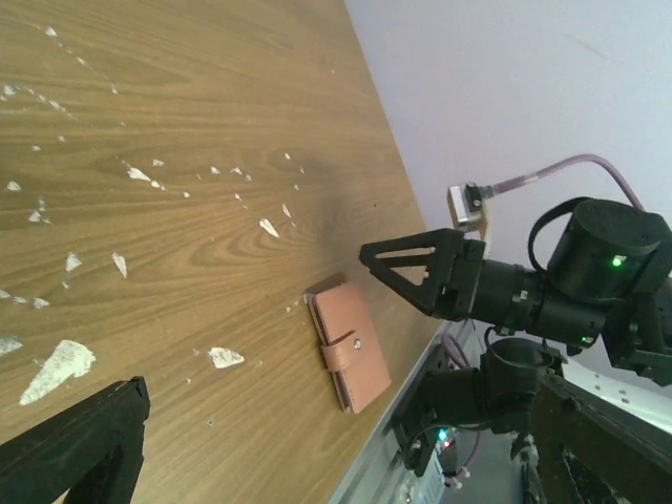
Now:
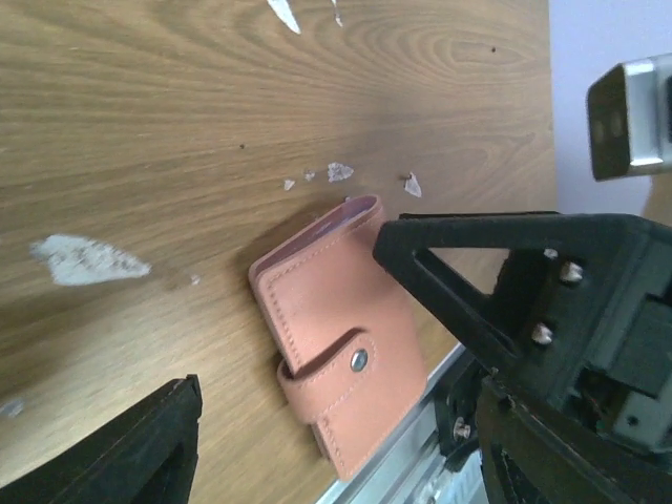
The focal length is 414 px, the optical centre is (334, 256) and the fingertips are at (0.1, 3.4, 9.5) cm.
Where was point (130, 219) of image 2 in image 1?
[235, 336]
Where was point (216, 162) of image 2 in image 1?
[259, 305]
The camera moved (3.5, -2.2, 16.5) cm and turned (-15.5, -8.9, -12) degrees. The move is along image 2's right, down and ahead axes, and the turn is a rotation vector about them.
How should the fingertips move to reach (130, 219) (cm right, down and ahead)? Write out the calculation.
Same point in image 1: (235, 336)
Lens distortion: small
With the camera's turn undone = (235, 336) rotated by (15.5, 8.9, 12) degrees = (299, 208)
Parallax in x = 299 - 130 = 169 px
Pixels from centre = 299 - 334 = -35 px
Depth = (focal length * move right - pixels from centre * move ahead) / parallax = (414 * 3.5 - (-35) * 16.5) / 169 = (1449 - (-577.5)) / 169 = 2026.5 / 169 = 12.0 cm
Right of the camera = (x - centre x) * depth / focal length = (130 - 334) * 12.0 / 414 = -5.9 cm
Down from the camera = (y - centre y) * depth / focal length = (219 - 256) * 12.0 / 414 = -1.1 cm
From the fingertips = (right, down, depth) - fingertips = (-5.9, -1.1, 12.0) - (0.1, 3.4, 9.5) = (-6.0, -4.5, 2.5) cm
Between the fingers? no
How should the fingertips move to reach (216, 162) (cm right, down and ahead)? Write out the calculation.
Same point in image 1: (259, 305)
Lens distortion: small
With the camera's turn undone = (259, 305) rotated by (15.5, 8.9, 12) degrees = (327, 183)
Parallax in x = 327 - 216 = 111 px
Pixels from centre = 327 - 334 = -7 px
Depth = (focal length * move right - pixels from centre * move ahead) / parallax = (414 * 3.5 - (-7) * 16.5) / 111 = (1449 - (-115.5)) / 111 = 1564.5 / 111 = 14.1 cm
Right of the camera = (x - centre x) * depth / focal length = (216 - 334) * 14.1 / 414 = -4.0 cm
Down from the camera = (y - centre y) * depth / focal length = (162 - 256) * 14.1 / 414 = -3.2 cm
From the fingertips = (right, down, depth) - fingertips = (-4.0, -3.2, 14.1) - (0.1, 3.4, 9.5) = (-4.1, -6.6, 4.6) cm
Between the fingers? no
